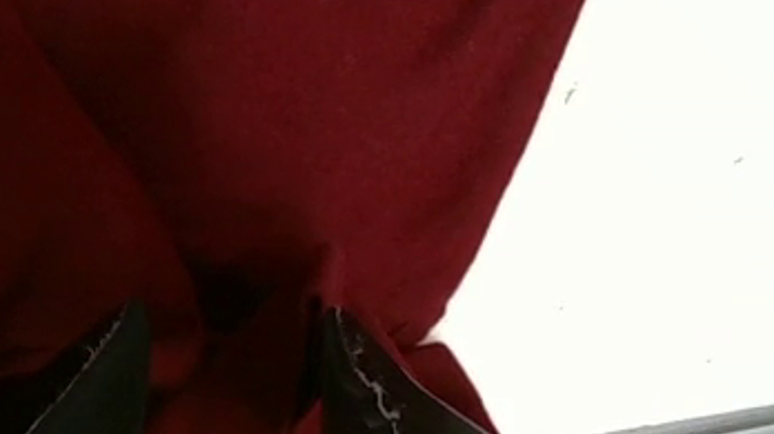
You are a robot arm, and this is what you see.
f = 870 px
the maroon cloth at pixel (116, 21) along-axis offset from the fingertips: 1.5 inches
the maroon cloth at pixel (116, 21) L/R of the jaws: left
